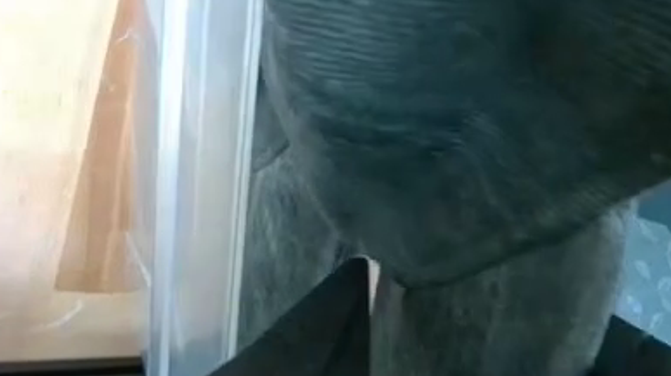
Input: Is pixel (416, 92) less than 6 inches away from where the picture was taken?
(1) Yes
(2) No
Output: 1
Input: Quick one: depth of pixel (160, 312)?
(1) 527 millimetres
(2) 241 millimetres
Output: 2
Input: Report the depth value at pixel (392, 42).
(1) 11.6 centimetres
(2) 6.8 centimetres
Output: 2
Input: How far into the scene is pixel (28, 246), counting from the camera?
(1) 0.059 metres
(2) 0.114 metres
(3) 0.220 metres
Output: 3
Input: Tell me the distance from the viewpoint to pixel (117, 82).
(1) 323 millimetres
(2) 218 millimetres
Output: 2
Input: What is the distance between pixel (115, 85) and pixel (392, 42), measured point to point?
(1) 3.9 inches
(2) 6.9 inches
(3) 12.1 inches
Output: 2
